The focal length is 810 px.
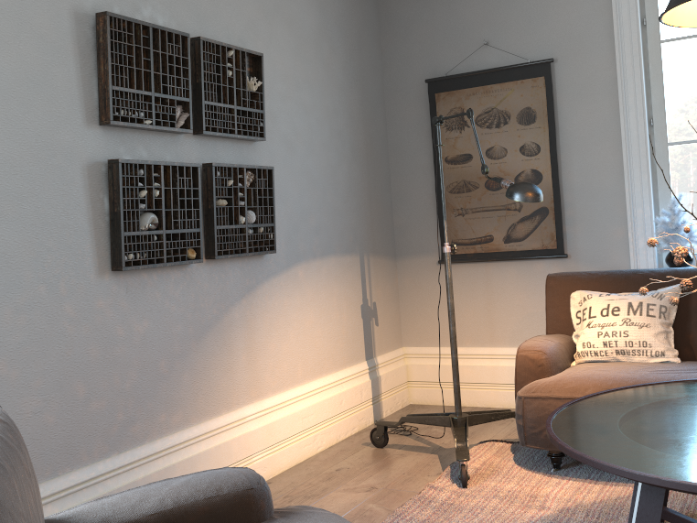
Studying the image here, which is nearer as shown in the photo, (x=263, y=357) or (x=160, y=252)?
(x=160, y=252)

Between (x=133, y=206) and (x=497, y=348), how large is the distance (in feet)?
8.53

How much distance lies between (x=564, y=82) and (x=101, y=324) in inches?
116

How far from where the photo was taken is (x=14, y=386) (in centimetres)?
264

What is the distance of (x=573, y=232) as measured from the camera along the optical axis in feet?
15.2

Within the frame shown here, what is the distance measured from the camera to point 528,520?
117 inches

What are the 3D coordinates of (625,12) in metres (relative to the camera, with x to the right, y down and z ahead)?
(1.51, -1.36, 4.38)

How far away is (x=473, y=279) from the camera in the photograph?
493 cm

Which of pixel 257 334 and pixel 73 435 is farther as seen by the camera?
pixel 257 334

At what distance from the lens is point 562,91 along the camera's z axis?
15.1ft

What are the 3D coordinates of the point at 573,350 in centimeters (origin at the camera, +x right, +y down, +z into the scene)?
(108, 43, 391)

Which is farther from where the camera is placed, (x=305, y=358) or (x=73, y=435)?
(x=305, y=358)

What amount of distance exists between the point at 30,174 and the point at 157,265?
0.63m

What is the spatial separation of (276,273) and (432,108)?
1.62m

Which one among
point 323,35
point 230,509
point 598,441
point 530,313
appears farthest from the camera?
point 530,313

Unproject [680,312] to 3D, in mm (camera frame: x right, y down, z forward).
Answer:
(1541, 237, 3777)

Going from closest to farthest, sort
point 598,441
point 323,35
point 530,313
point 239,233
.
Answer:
point 598,441 → point 239,233 → point 323,35 → point 530,313

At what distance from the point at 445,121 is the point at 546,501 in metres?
2.48

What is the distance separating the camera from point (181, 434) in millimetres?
3311

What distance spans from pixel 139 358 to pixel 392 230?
235 centimetres

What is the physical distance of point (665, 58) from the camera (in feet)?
14.3

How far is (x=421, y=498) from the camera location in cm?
324

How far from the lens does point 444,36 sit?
193 inches
